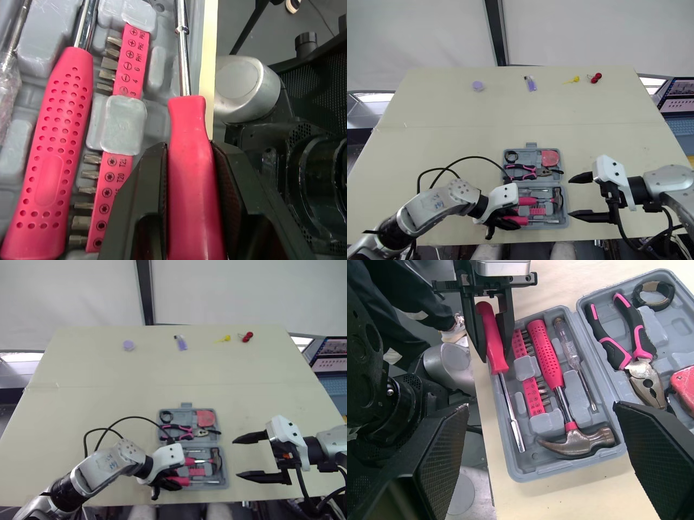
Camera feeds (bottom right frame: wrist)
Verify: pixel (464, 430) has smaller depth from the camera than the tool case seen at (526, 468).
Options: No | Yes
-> Yes
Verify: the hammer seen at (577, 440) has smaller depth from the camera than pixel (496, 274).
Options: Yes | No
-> No
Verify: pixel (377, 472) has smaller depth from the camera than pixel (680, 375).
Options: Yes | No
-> No
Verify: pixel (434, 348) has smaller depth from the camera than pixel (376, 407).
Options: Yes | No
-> No
